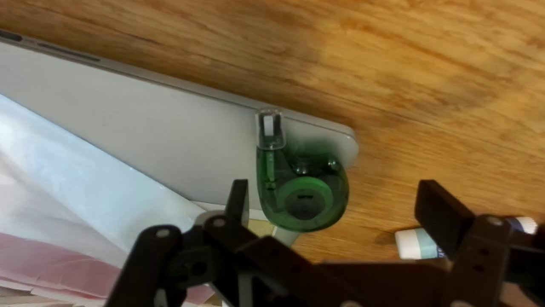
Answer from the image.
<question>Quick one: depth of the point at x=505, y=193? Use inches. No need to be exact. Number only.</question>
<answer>8</answer>
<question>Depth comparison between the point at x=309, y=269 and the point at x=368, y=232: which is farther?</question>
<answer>point at x=368, y=232</answer>
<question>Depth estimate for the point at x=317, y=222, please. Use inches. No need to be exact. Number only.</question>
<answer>7</answer>
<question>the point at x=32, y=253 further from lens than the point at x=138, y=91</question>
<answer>yes</answer>
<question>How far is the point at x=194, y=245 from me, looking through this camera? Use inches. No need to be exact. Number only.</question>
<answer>4</answer>
